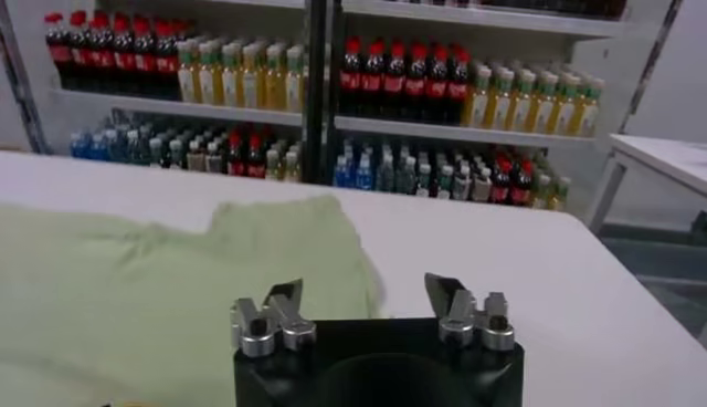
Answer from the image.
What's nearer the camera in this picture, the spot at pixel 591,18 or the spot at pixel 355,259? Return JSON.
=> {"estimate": "spot at pixel 355,259"}
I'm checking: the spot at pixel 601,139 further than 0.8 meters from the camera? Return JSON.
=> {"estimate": true}
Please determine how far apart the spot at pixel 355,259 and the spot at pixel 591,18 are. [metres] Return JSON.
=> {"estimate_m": 1.201}
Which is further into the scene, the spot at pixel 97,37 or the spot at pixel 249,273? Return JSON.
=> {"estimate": "spot at pixel 97,37"}
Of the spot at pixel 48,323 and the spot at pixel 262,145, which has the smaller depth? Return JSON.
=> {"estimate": "spot at pixel 48,323"}
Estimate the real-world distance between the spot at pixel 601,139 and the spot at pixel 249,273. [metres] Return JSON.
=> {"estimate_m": 1.267}
